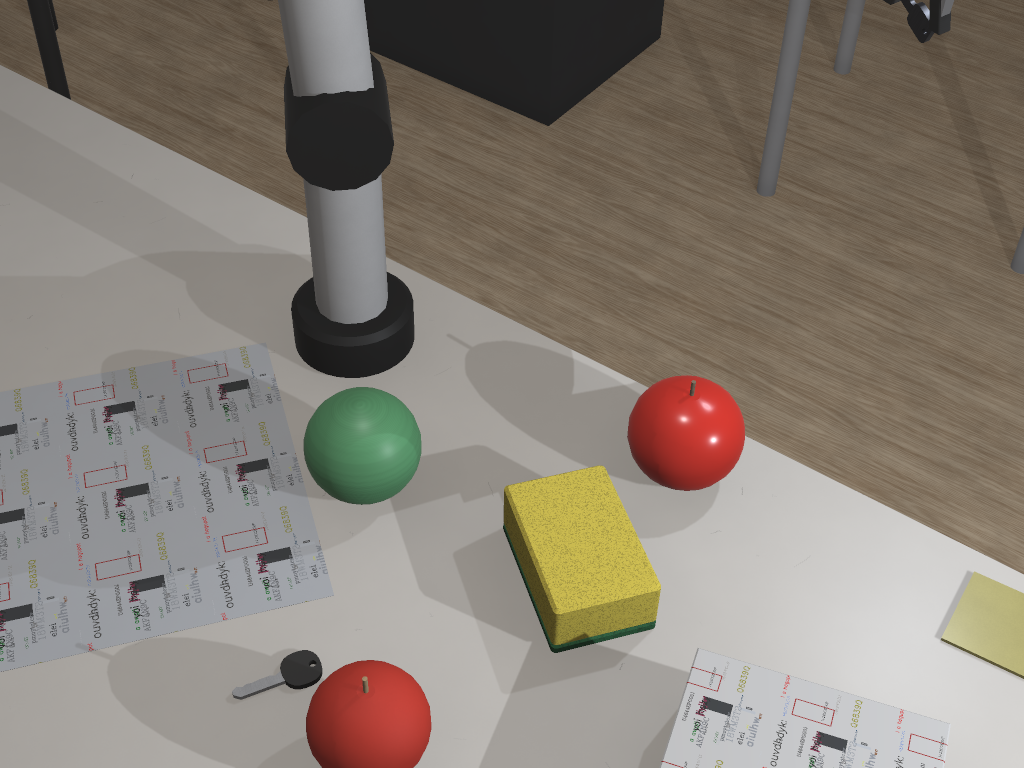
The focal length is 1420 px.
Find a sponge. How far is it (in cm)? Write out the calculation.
Location: (580, 558)
Edge pixels: (550, 476), (613, 638)
Apparent size = √((613 - 550)² + (638 - 476)²) = 174 px
Actual size ≈ 9.6 cm
Distance = focal length × actual size / apparent size = 1420 × 9.6 / 174 = 78.3 cm
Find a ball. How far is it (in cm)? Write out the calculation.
Location: (362, 445)
Edge pixels: (304, 446), (421, 446)
Apparent size = 421 - 304 = 117 px
Actual size ≈ 6.5 cm
Distance = focal length × actual size / apparent size = 1420 × 6.5 / 117 = 78.9 cm
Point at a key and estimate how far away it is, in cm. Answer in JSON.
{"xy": [288, 675], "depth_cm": 73.1}
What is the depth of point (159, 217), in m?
1.00
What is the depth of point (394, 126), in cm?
223.1
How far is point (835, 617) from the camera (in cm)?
76.9
